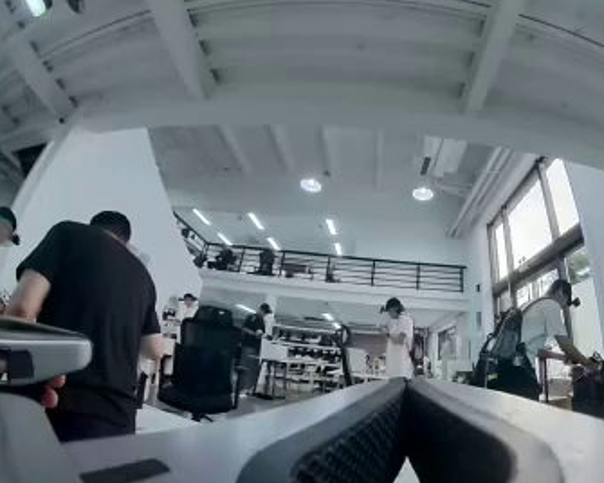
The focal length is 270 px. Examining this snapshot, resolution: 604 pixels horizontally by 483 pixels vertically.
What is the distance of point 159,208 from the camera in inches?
201.40

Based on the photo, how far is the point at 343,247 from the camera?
7375mm

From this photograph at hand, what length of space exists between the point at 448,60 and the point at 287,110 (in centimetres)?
120.1

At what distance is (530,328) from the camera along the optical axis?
141.1 cm

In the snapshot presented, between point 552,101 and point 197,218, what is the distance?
954.4 cm

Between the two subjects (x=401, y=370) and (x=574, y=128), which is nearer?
(x=574, y=128)

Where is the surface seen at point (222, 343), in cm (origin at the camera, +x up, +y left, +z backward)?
(-91.2, 75.6, -254.8)

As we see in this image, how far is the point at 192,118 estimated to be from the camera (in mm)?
2287

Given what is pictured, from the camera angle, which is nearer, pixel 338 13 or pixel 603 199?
pixel 338 13

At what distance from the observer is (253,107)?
204.1cm

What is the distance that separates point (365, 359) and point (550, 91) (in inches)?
128.08

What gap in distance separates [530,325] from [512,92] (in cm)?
177.3

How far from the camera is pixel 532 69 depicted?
122.7 cm

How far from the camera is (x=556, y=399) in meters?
2.042

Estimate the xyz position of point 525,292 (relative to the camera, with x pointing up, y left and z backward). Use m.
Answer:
(-1.084, -4.350, -4.159)

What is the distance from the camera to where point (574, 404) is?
1.402m

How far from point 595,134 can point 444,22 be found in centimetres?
160.5

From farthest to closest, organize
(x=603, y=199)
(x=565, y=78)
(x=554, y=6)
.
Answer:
(x=603, y=199)
(x=565, y=78)
(x=554, y=6)

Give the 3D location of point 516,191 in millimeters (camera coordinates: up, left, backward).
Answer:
(1182, -4720, -4809)

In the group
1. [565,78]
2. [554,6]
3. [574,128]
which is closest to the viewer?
[554,6]

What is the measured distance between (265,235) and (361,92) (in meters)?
6.810

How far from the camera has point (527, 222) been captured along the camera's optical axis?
4.321 m

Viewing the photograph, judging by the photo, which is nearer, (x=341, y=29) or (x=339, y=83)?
(x=341, y=29)
